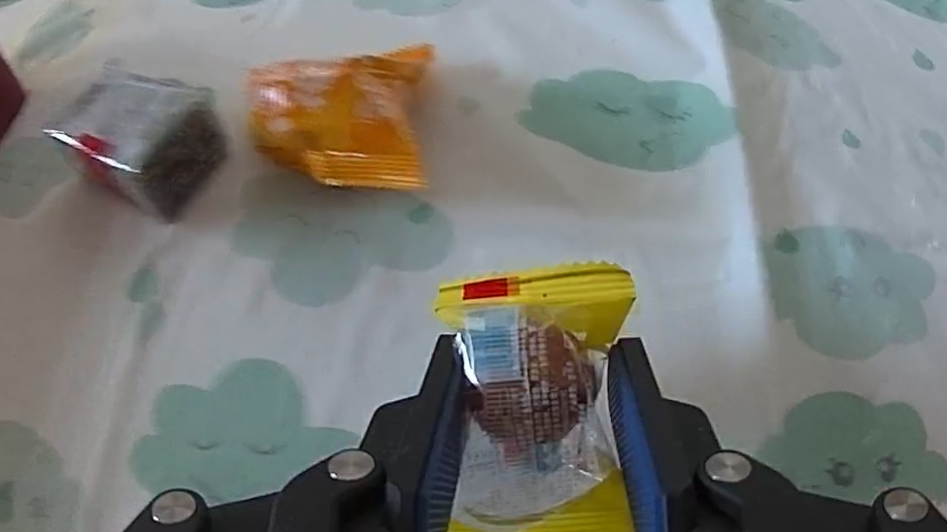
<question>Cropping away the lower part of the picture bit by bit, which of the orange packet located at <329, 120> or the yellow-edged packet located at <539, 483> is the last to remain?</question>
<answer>the orange packet</answer>
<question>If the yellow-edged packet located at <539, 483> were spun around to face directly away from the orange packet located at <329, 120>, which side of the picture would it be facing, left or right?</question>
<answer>right</answer>
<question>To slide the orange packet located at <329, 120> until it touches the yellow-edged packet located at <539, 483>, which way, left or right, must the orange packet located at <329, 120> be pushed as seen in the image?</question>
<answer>right</answer>
